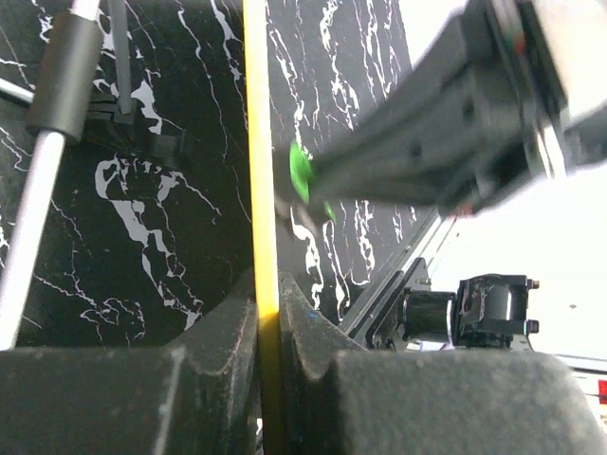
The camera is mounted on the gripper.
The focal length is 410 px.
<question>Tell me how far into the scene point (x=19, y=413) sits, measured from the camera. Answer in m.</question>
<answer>~0.029 metres</answer>
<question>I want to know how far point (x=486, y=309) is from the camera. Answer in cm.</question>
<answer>~44.6 centimetres</answer>
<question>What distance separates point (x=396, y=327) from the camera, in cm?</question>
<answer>~50.3 centimetres</answer>
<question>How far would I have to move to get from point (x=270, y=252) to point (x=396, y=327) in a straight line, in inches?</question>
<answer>~17.0 inches</answer>
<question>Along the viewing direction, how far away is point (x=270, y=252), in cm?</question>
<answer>~10.4 centimetres</answer>
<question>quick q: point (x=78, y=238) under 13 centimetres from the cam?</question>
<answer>no</answer>
